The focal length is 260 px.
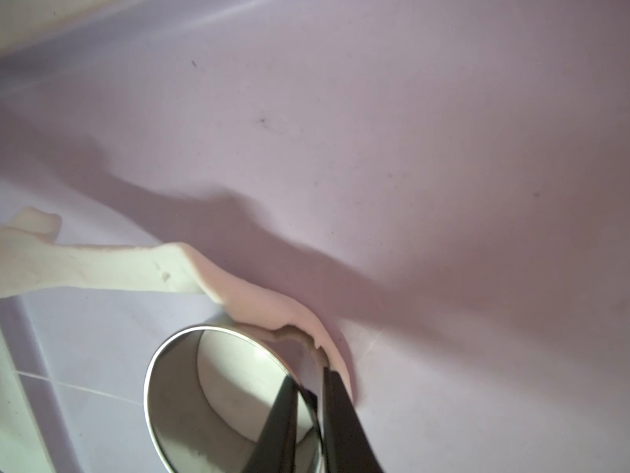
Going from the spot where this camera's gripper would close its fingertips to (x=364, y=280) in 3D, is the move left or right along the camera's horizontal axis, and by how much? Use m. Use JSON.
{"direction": "right", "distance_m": 0.020}

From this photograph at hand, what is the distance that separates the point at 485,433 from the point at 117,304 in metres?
0.191

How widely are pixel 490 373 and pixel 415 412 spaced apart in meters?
0.036

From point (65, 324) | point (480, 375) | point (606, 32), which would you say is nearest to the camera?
point (606, 32)

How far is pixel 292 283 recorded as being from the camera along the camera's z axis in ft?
0.392

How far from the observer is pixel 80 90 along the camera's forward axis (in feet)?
0.404

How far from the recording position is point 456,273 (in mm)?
103

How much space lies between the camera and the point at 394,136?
97 mm

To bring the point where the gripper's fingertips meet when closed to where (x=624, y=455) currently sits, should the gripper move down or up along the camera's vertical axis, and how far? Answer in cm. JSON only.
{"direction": "down", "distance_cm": 2.9}

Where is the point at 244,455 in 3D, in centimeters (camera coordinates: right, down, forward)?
(-3.2, 9.1, 11.9)

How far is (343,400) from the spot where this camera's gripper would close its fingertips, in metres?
0.021

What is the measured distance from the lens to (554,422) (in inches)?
4.19

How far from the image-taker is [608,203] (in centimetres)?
8.7

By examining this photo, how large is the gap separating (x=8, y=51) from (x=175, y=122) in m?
0.097

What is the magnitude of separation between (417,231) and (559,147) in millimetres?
51

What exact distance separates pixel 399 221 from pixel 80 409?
23.2cm

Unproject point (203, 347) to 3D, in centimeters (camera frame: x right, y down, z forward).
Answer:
(-5.2, 4.8, 12.3)

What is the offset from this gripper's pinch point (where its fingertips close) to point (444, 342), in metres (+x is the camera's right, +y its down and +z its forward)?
(0.053, -0.010, 0.015)

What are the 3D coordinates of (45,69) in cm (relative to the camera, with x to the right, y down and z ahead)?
(-12.8, -7.4, 12.6)

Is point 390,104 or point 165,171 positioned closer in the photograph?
point 390,104

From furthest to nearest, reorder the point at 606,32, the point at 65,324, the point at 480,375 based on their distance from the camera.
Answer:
the point at 65,324 > the point at 480,375 > the point at 606,32

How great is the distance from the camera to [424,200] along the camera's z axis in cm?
9.9

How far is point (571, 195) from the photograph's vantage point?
8.9cm

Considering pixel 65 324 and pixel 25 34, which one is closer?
pixel 25 34

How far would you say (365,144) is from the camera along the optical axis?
0.099 meters

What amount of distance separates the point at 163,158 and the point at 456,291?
0.136 meters
